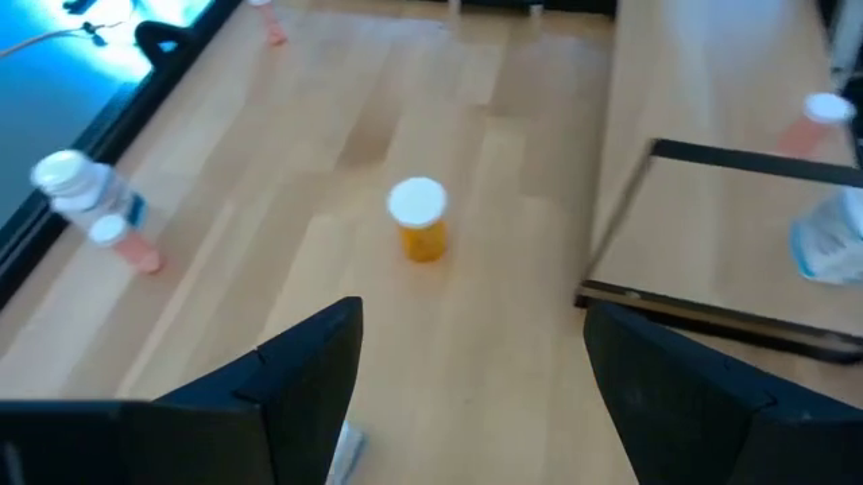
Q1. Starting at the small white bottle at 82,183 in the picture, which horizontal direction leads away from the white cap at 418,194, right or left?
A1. left

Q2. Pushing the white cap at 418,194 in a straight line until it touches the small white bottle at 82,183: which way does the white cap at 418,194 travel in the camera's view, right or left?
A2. left

